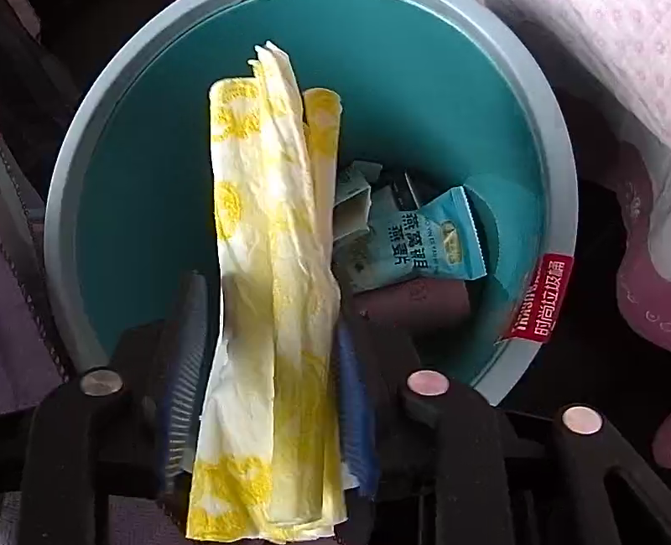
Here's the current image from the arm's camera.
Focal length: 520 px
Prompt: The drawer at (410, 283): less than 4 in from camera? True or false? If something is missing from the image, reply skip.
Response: skip

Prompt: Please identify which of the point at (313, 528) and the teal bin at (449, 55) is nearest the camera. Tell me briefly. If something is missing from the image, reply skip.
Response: Closer: the point at (313, 528)

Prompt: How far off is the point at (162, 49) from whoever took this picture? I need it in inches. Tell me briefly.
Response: Around 9.2 in.

